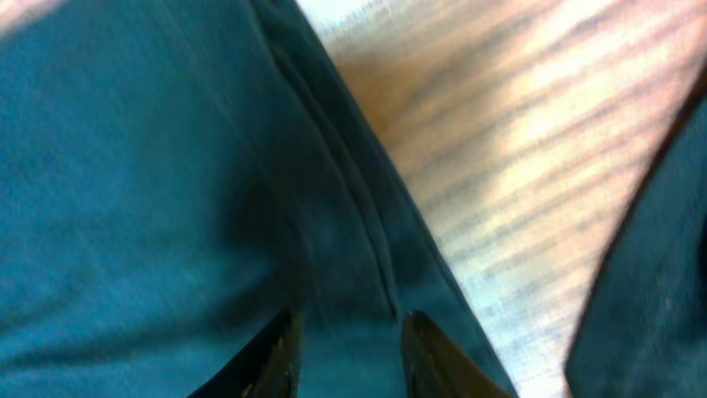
<question>Distance the end effector must still advance to draw level with the fabric seen at (207, 209) in centimetres?</question>
<answer>I'd say 2.5 cm.</answer>
<question>Sideways distance, fingertips to the fabric seen at (207, 209) in centimetres?</question>
<answer>4.3 cm to the left, roughly.</answer>
